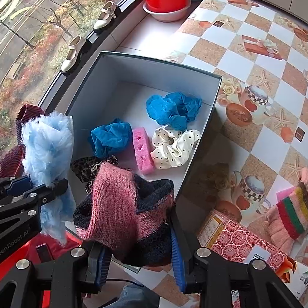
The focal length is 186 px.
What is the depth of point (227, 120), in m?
0.291
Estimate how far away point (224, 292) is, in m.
0.051
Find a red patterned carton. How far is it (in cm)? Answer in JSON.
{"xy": [241, 239], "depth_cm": 13.6}
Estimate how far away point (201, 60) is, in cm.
31.4
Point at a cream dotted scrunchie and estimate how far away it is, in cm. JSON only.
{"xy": [174, 146], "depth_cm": 25.7}
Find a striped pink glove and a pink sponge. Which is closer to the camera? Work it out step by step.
Striped pink glove: at (295, 207), depth ≈ 21.0 cm
Pink sponge: at (143, 150), depth ≈ 27.8 cm
Comparison: 21.0 < 27.8
Closer to the camera: striped pink glove
